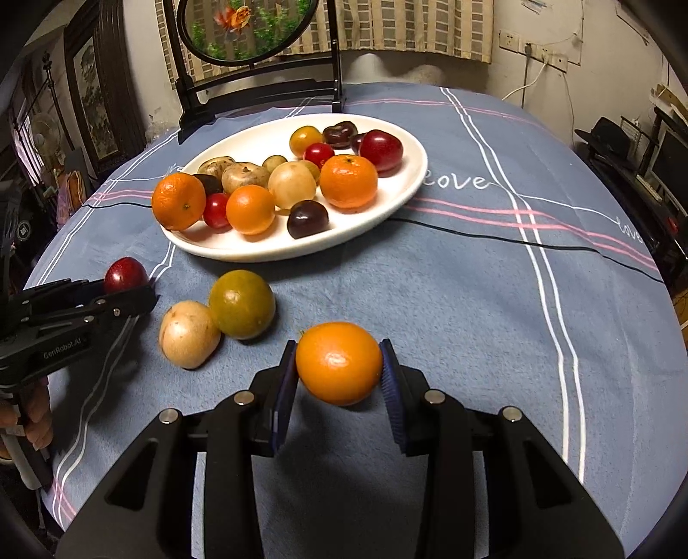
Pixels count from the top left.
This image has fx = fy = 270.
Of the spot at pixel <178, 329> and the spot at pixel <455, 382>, the spot at pixel <455, 382> is lower.
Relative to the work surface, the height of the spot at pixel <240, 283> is 0.03 metres.
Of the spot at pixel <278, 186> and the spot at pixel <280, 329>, the spot at pixel <280, 329> is lower.
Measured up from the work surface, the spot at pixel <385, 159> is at 0.02 metres.
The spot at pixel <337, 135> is 0.02 metres above the work surface.
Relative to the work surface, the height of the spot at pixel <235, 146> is 0.02 metres.
